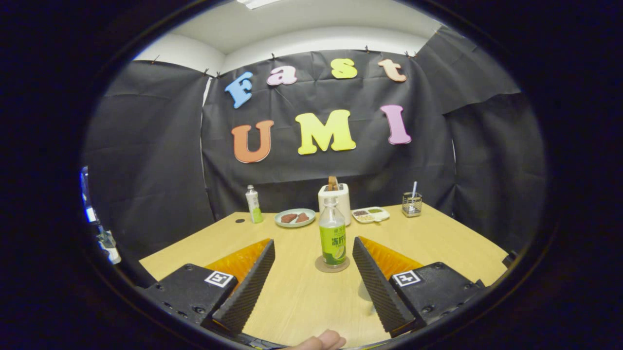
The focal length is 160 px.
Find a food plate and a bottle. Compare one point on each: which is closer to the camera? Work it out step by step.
Food plate: pixel (310, 213), depth: about 78.5 cm
Bottle: pixel (332, 221), depth: about 34.4 cm
Depths: 34.4 < 78.5
Closer to the camera: bottle
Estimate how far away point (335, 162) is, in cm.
89.2
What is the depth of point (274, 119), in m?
0.918
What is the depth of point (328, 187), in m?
0.670
